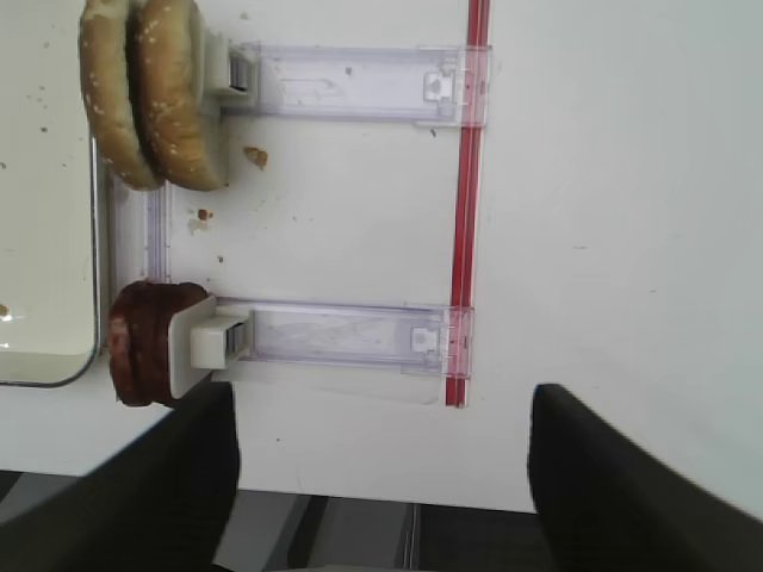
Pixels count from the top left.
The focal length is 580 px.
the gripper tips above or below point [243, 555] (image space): above
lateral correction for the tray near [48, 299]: left
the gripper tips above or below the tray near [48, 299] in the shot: below
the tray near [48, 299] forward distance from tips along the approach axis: 7.7 inches
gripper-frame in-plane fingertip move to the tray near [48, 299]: left by 7.2 inches, down by 2.4 inches
